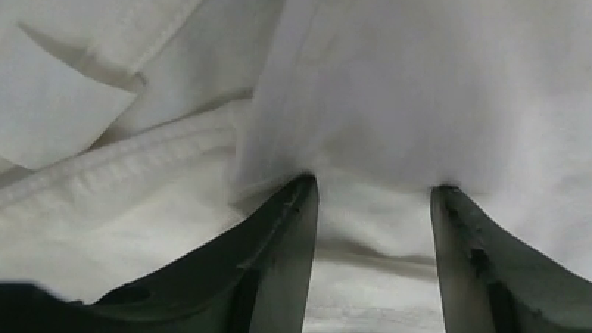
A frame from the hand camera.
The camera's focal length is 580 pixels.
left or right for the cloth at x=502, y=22 right
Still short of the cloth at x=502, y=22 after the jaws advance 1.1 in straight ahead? No
